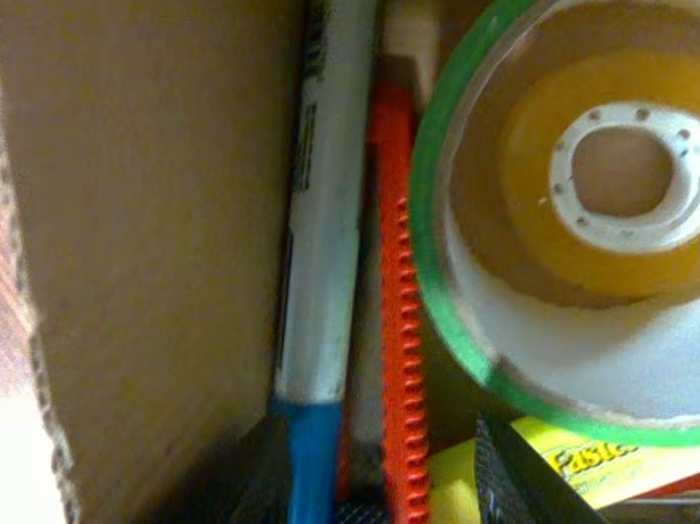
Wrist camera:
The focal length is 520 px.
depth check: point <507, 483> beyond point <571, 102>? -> Nope.
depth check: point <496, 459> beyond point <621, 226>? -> Nope.
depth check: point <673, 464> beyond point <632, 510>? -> Nope.
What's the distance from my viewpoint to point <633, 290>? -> 5.3 inches.
